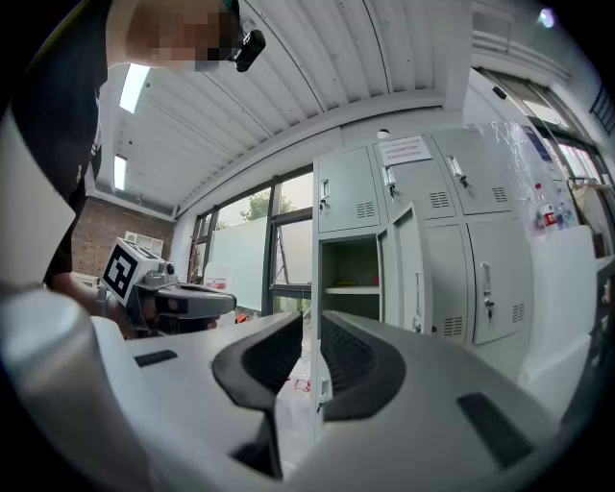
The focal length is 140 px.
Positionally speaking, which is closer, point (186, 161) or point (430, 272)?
point (430, 272)

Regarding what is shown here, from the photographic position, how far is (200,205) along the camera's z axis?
2.772 m

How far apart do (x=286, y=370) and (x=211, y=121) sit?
2.268 m

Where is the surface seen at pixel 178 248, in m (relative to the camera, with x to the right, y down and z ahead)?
(-3.245, 0.151, 2.865)

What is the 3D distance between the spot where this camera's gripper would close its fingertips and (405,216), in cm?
34.5

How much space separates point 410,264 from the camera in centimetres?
30.5

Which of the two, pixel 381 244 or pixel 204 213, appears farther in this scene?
pixel 204 213

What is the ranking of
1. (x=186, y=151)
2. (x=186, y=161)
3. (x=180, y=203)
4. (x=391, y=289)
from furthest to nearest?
1. (x=180, y=203)
2. (x=186, y=161)
3. (x=186, y=151)
4. (x=391, y=289)

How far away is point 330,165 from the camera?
68.7cm

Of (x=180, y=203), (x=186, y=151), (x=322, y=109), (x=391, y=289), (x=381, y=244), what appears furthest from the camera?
(x=180, y=203)

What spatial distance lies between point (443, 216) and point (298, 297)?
131.6 cm

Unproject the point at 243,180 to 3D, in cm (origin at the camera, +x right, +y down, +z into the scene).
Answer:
(-105.2, -99.1, 209.5)

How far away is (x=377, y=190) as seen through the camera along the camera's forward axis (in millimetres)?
547

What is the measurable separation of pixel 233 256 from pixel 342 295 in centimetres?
189.1

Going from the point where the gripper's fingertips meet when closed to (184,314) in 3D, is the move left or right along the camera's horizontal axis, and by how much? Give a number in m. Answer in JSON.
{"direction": "left", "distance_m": 0.152}

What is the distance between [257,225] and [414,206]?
201.8 cm

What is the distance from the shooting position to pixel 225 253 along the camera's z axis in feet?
7.477

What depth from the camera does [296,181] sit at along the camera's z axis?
1928 millimetres

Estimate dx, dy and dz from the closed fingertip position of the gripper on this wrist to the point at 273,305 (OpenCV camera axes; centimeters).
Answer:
(-41.7, 68.1, 148.6)

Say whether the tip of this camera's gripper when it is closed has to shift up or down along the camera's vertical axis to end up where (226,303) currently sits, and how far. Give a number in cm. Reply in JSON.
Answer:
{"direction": "down", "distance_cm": 3.2}

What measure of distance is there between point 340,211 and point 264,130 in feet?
5.718

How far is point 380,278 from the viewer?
0.475m

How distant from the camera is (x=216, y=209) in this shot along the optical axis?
2813mm

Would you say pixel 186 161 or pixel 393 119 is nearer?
pixel 393 119

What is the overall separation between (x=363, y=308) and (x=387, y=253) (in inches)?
20.30

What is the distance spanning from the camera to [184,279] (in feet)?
8.893

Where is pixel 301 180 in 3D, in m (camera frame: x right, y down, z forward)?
(-0.115, -0.850, 1.892)
